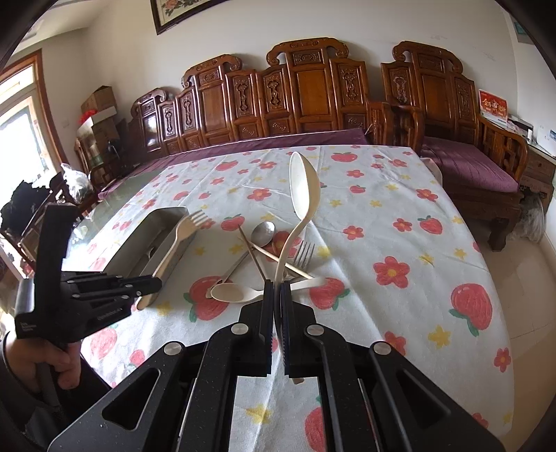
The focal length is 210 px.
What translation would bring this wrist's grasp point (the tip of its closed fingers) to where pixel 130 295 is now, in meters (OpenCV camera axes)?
(-0.146, 0.024, 0.041)

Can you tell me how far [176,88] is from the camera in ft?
4.279

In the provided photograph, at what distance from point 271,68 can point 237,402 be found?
1544 millimetres

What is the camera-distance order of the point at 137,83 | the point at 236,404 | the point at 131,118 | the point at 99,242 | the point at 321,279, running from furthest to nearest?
1. the point at 131,118
2. the point at 137,83
3. the point at 99,242
4. the point at 321,279
5. the point at 236,404

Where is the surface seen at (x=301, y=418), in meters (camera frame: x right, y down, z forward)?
(0.025, 0.183, 0.154)

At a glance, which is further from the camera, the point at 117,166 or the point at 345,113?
the point at 117,166

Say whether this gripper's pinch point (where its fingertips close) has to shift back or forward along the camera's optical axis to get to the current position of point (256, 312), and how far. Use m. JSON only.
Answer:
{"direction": "back", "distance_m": 0.037}

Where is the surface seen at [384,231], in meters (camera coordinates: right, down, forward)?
(0.180, -0.005, 0.328)

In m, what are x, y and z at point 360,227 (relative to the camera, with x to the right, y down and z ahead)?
(0.143, -0.013, 0.347)

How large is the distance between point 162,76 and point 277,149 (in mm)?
1498

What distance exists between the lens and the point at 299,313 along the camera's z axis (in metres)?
0.093

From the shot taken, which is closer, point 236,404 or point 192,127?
point 236,404

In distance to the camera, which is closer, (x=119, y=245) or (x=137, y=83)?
(x=119, y=245)

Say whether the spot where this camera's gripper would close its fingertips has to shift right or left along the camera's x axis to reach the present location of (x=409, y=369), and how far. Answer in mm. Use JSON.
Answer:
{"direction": "right", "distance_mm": 44}

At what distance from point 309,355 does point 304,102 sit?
1387mm

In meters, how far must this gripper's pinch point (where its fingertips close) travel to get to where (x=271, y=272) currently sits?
0.183

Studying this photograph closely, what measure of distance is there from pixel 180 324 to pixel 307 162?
264 mm

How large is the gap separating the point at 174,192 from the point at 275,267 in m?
0.473

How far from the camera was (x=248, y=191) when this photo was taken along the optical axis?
51.0 cm

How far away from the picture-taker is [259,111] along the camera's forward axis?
123.9 cm

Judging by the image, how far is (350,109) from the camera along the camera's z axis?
107.8cm

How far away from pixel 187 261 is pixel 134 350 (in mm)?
184

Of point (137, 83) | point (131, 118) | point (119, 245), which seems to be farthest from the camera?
point (131, 118)

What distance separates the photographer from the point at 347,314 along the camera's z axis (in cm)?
23.7

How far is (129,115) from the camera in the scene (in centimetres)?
150.6

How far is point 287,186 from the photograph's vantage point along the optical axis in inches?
19.48

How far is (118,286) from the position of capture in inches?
6.86
